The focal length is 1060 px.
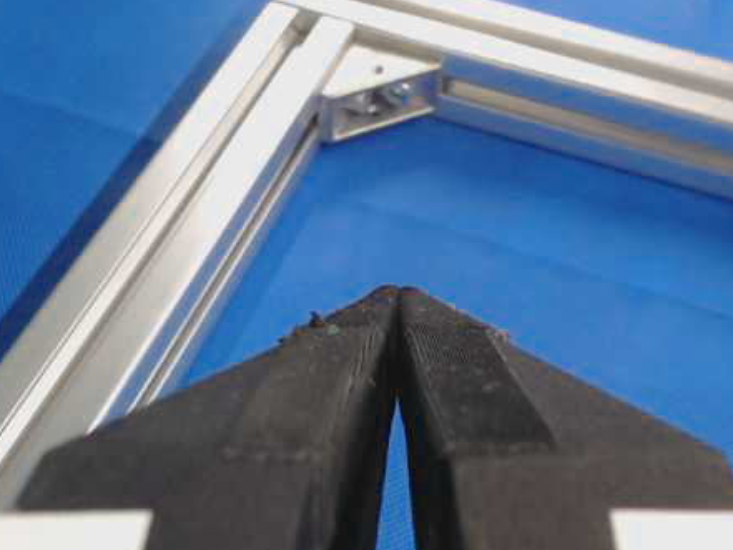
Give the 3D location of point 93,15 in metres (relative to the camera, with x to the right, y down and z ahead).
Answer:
(-0.093, -0.089, 0.363)

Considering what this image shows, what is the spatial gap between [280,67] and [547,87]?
0.08 meters

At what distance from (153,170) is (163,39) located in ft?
0.33

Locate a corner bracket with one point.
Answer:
[383, 90]

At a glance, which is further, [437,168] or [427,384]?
[437,168]

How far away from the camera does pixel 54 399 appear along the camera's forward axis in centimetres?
23.2

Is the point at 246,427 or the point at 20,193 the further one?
the point at 20,193

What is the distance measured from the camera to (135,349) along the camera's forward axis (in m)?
0.24

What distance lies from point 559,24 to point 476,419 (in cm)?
26.5

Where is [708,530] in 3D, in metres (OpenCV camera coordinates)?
(0.022, 0.017, 0.068)

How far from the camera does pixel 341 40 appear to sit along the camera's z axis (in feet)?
1.04

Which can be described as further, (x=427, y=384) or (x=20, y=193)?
(x=20, y=193)

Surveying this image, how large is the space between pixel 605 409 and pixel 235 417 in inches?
1.23

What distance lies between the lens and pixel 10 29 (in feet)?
1.17

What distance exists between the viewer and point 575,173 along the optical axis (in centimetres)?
32.6

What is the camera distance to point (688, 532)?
68 mm

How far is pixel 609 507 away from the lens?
0.07 metres

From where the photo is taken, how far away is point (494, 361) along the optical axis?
0.11 m
